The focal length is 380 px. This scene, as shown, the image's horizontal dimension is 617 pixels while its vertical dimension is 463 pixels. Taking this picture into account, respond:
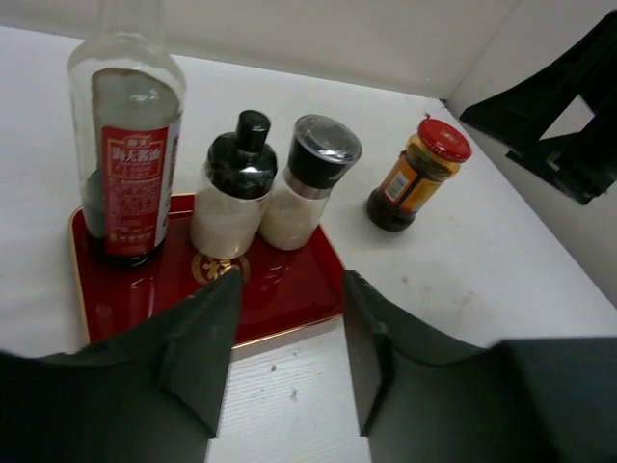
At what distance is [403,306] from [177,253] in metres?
0.246

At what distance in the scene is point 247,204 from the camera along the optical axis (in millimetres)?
306

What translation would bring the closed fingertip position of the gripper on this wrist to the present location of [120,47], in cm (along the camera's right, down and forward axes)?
(-9.2, -11.8, 5.0)

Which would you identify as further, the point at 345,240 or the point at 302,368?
the point at 345,240

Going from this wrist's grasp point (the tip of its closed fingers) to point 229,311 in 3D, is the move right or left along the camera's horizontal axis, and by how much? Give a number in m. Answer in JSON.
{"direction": "left", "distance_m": 0.020}

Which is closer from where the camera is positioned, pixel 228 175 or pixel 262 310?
pixel 228 175

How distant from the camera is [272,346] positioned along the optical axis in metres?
0.331

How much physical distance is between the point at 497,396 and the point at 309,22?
697 millimetres

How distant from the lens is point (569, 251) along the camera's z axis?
67.7cm

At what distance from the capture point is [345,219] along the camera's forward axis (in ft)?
1.543

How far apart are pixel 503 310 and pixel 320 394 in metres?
0.290

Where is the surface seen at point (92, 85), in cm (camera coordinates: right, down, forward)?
(-11.3, -8.1, 20.0)

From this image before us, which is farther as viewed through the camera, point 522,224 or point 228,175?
point 522,224

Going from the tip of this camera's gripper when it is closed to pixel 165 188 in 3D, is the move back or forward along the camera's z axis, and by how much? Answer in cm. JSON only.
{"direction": "forward", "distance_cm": 12.0}

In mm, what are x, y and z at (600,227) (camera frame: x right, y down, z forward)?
(510, -17, 635)

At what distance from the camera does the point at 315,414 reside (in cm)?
30.8

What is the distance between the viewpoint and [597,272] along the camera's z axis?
0.643 metres

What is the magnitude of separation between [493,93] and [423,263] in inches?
20.97

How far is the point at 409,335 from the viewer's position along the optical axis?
8.2 centimetres

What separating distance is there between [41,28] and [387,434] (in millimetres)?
655

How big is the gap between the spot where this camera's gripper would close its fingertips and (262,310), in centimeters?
20.6

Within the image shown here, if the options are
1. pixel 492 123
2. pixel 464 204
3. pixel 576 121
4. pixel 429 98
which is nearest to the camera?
pixel 492 123

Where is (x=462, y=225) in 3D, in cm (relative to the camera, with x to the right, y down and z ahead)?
(24.0, -1.7, 55.9)

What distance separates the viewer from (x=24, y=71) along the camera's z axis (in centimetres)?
42.8

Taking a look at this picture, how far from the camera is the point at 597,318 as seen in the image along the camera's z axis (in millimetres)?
540

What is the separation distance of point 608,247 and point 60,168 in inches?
31.59

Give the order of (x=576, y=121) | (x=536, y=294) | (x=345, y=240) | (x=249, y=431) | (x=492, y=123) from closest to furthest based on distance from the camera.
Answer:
1. (x=249, y=431)
2. (x=492, y=123)
3. (x=345, y=240)
4. (x=536, y=294)
5. (x=576, y=121)
